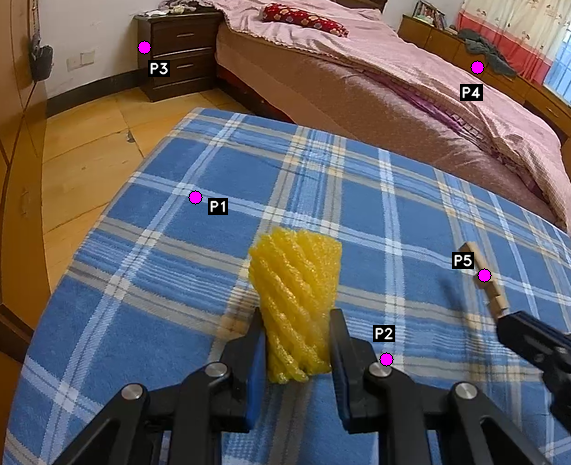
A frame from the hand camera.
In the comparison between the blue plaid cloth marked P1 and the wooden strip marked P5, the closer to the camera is the wooden strip.
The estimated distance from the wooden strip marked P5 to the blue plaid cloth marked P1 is 0.200 m.
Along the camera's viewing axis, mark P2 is 0.133 m out.
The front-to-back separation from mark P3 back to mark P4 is 0.885 m.
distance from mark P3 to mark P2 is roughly 1.758 m
